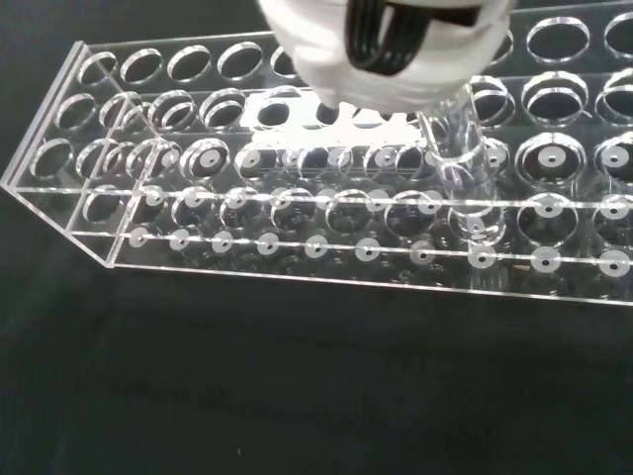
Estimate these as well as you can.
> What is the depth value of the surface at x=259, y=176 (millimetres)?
255 mm.
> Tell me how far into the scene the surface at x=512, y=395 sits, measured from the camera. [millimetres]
217 mm.
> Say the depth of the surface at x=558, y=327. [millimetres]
225 mm.
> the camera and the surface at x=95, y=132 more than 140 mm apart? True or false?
True.
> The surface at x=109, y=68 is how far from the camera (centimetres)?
26.3 cm.
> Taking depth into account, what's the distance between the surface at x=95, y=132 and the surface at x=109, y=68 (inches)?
1.3 in.
